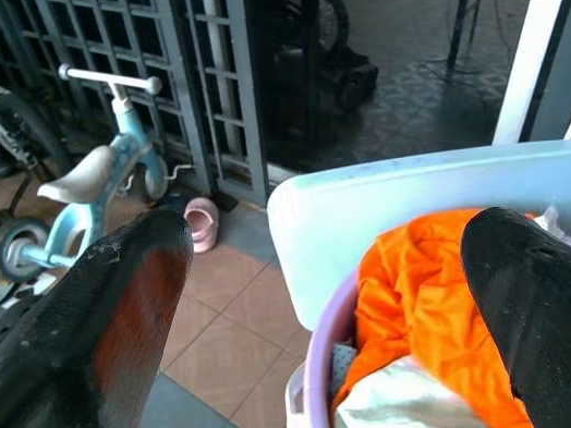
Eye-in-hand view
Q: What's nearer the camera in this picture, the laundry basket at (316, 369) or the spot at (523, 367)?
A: the spot at (523, 367)
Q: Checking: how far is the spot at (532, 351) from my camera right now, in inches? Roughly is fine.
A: ~3 inches
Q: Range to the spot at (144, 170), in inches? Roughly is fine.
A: ~50 inches
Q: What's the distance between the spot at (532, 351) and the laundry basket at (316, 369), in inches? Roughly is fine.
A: ~10 inches
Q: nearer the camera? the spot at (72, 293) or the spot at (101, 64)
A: the spot at (72, 293)
